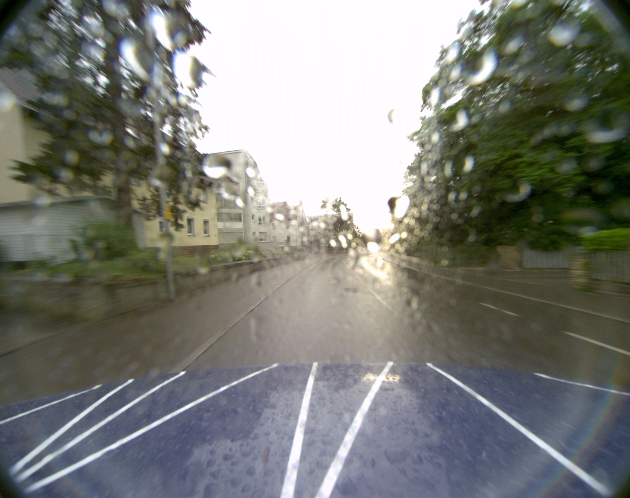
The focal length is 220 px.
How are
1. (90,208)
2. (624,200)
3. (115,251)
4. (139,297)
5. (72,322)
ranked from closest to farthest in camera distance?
(72,322), (139,297), (115,251), (90,208), (624,200)

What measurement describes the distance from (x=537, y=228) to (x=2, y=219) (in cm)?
1958

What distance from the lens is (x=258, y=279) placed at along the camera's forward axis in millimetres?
12065

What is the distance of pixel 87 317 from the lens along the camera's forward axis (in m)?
4.49

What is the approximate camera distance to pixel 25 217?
603 cm

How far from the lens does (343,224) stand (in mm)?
56050

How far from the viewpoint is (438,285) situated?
47.0 ft

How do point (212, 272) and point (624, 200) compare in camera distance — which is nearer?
point (212, 272)

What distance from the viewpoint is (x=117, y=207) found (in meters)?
7.26

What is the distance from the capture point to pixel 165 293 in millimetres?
6133

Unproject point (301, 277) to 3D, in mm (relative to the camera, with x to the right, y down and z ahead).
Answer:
(-898, 1530, 13192)

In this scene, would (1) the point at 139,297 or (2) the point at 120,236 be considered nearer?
(1) the point at 139,297

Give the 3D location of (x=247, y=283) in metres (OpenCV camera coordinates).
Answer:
(-3.22, 1.52, 10.36)

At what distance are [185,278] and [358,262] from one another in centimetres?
1894

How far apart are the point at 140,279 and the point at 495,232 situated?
1769 cm

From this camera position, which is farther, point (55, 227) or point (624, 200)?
point (624, 200)

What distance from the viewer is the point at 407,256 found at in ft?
76.3

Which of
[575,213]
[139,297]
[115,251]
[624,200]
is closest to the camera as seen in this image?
[139,297]

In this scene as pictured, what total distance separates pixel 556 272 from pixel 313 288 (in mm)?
11794

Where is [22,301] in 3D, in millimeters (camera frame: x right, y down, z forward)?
(-6267, 1078, 4727)

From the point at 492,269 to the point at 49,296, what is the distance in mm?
17274

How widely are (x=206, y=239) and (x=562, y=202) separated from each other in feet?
77.3

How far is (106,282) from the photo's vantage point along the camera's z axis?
4814mm
